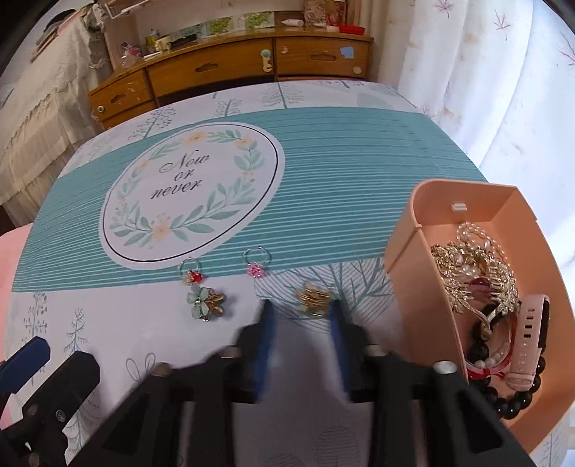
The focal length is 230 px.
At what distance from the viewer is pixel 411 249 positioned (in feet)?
0.340

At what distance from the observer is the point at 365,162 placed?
0.652 ft

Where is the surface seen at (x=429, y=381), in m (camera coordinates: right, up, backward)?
(0.049, -0.050, -0.056)

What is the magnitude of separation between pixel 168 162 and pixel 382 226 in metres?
0.220

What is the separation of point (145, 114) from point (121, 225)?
0.291m

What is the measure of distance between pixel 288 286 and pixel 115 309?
0.420ft

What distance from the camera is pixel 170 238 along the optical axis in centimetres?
16.0

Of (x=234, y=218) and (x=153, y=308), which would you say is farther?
(x=234, y=218)

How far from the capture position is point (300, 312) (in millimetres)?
125

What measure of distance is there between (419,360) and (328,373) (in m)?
0.050

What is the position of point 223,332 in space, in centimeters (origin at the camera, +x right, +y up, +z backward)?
(-3.7, -5.5, -11.9)

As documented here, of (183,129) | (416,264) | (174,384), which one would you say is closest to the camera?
(174,384)

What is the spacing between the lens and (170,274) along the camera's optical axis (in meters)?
0.142

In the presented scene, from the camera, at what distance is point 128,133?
0.294 metres

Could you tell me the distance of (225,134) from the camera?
0.242 metres

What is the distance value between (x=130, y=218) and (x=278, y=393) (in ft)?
0.611

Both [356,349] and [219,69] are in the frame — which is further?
[219,69]

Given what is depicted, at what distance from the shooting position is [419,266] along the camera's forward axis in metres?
0.097

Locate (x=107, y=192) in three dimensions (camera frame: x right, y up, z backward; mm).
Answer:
(-208, 52, -206)

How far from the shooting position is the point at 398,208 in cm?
16.6

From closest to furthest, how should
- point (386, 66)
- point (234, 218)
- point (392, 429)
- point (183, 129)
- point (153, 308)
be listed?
point (392, 429) < point (153, 308) < point (234, 218) < point (183, 129) < point (386, 66)

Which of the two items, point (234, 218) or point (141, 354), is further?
point (234, 218)

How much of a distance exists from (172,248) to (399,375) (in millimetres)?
159
